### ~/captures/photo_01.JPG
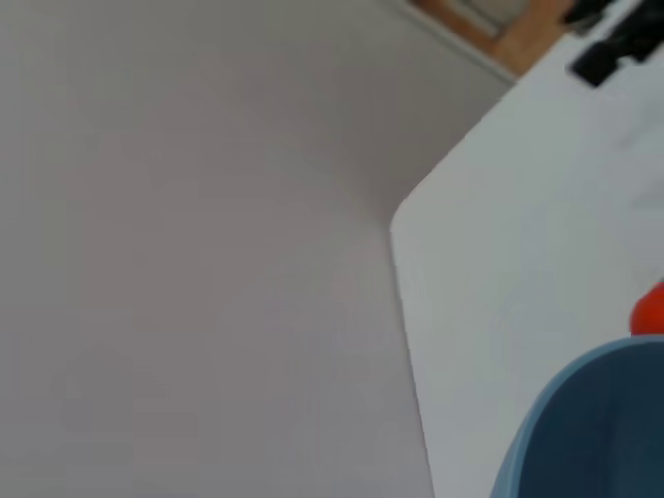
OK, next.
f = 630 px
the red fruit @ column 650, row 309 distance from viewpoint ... 32.5 cm
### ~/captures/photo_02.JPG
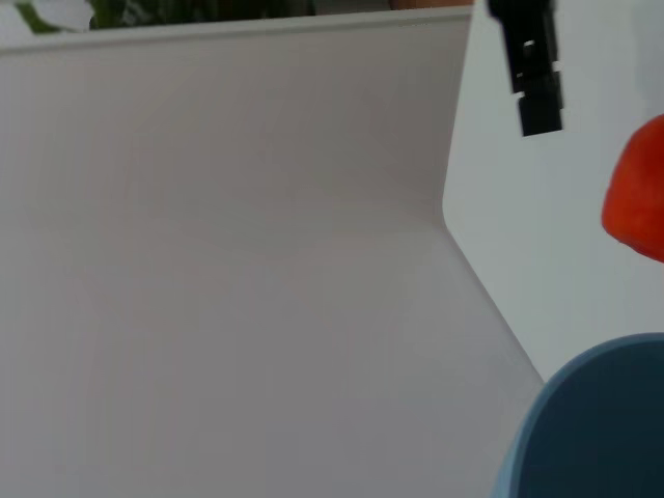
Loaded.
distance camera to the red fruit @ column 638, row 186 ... 32.1 cm
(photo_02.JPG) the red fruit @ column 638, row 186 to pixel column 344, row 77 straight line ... 79.8 cm
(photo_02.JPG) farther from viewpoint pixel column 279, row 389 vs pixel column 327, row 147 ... pixel column 327, row 147
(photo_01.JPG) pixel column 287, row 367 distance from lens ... 49.3 cm
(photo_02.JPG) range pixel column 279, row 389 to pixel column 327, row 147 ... 42.7 cm
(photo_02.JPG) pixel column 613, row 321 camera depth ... 44.4 cm
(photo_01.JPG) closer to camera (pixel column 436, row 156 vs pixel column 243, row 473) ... pixel column 243, row 473
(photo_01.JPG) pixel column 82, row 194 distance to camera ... 47.9 cm
